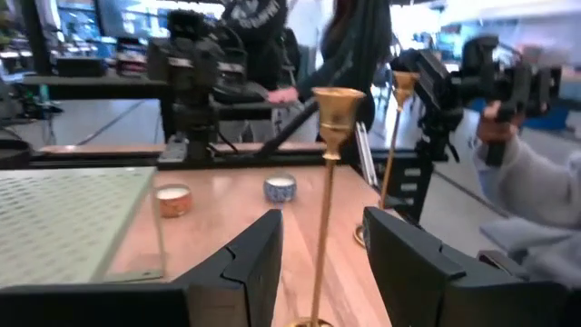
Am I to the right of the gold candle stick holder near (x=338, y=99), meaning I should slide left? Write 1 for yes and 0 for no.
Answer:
0
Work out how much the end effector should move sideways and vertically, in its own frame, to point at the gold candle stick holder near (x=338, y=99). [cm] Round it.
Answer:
2 cm right, 3 cm up
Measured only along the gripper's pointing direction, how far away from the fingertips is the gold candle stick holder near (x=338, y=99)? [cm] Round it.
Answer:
8 cm
